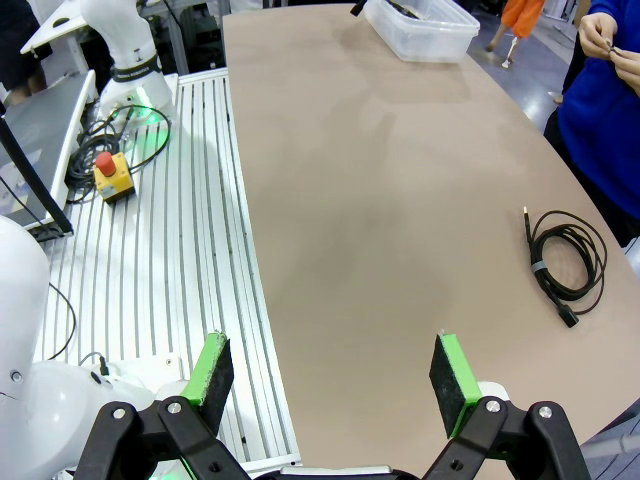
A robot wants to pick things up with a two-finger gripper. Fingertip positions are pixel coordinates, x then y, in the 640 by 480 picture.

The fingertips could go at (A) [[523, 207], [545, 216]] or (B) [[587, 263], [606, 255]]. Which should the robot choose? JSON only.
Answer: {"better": "B", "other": "misses"}

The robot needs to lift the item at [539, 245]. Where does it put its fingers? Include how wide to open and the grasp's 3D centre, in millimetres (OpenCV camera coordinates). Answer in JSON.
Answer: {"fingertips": [[519, 259], [547, 257]], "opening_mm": 53, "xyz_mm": [305, 15, 457]}

